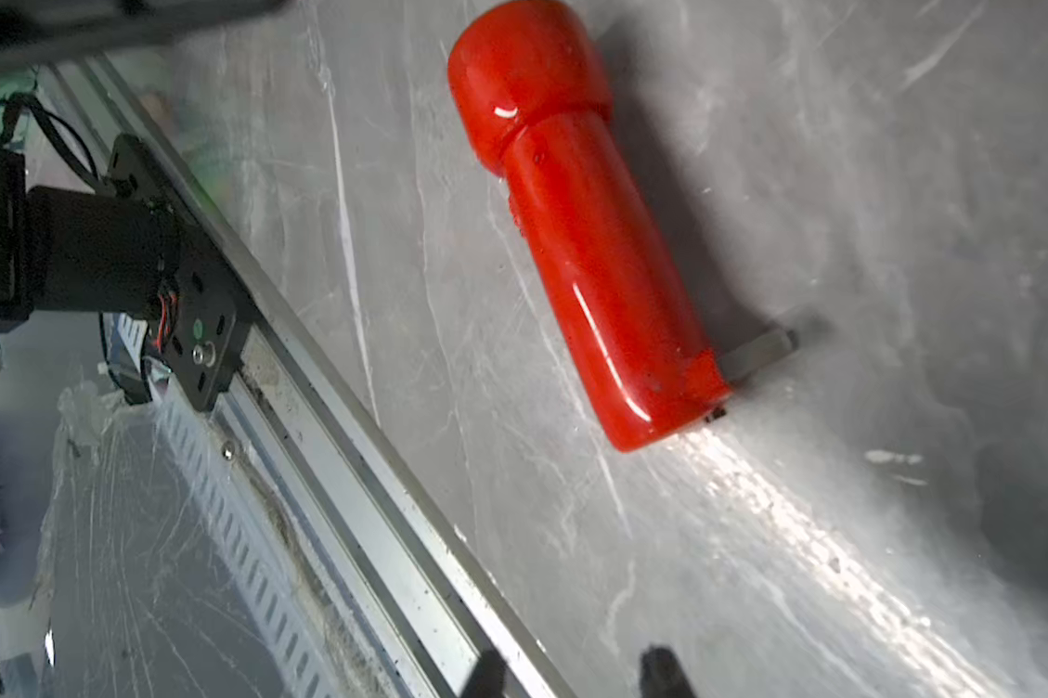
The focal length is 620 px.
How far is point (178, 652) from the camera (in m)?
0.374
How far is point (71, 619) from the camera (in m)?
0.483
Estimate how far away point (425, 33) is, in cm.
25.3
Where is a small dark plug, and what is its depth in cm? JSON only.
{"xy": [761, 350], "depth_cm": 17.1}
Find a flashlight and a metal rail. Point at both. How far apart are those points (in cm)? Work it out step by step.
Flashlight: at (591, 229), depth ≈ 16.4 cm
Metal rail: at (408, 557), depth ≈ 25.5 cm
Offset in the image plane ≈ 13.1 cm
Depth offset = 25.5 − 16.4 = 9.1 cm
Distance = √(offset in the image plane² + depth offset²) = √(13.1² + 9.1²) = 16.0 cm
